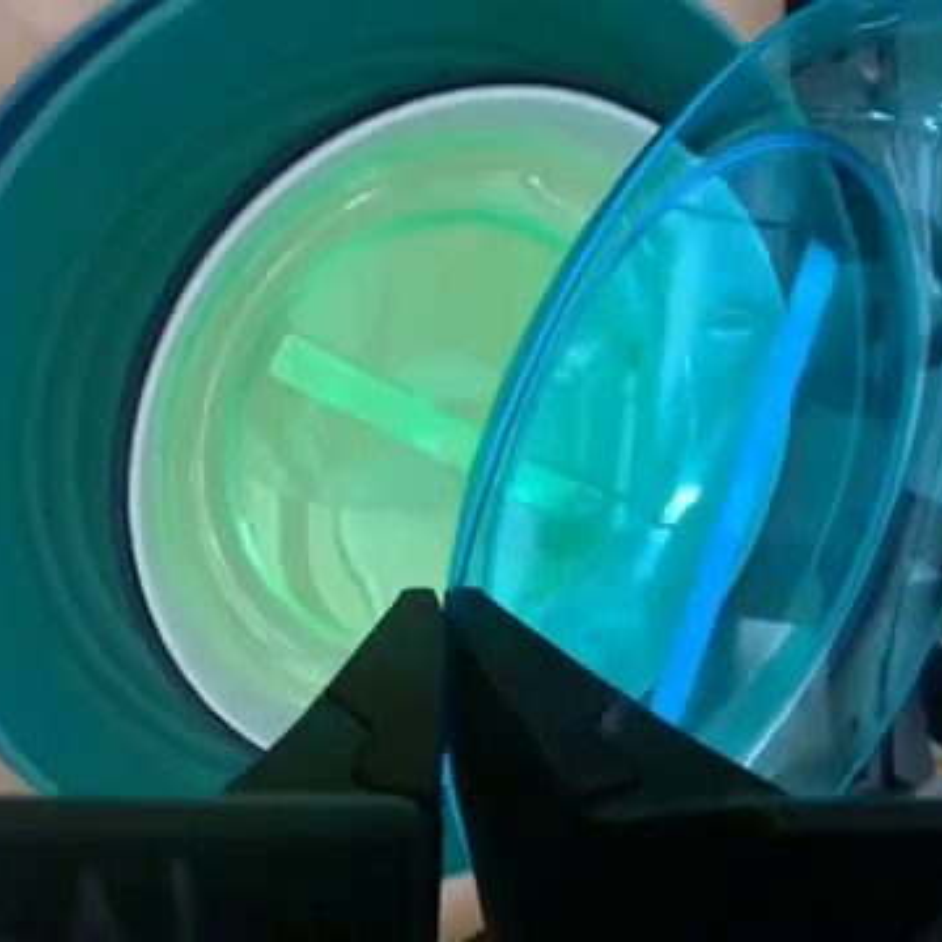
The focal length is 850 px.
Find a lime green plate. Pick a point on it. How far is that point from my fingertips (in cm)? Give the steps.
Where the fingertips would meet: at (436, 620), depth: about 10.9 cm
Lime green plate: at (351, 498), depth: about 22.3 cm
Ahead = object depth - fingertip depth = 22.3 - 10.9 = 11.4 cm
Right of the fingertips: about -1.1 cm
Down from the fingertips: about -1.3 cm
Distance = sqrt(ahead^2 + right^2 + down^2) = sqrt(11.4^2 + (-1.1)^2 + (-1.3)^2) = 11.5 cm
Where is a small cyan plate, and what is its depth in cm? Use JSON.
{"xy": [744, 393], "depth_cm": 15.1}
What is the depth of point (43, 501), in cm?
19.1
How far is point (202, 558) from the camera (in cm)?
20.5
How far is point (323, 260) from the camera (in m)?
0.195
